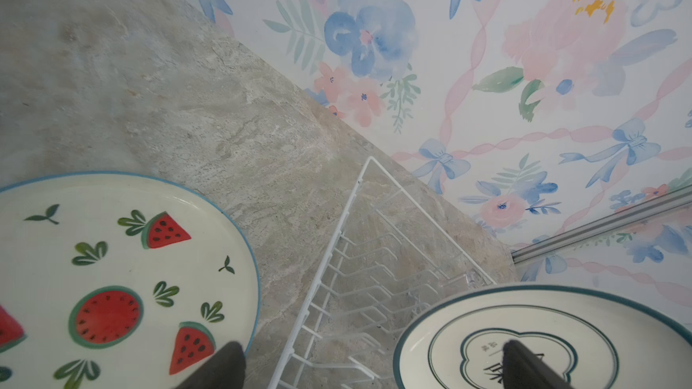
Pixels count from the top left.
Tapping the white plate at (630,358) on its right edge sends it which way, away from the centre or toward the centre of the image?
toward the centre

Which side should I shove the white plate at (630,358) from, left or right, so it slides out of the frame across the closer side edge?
left

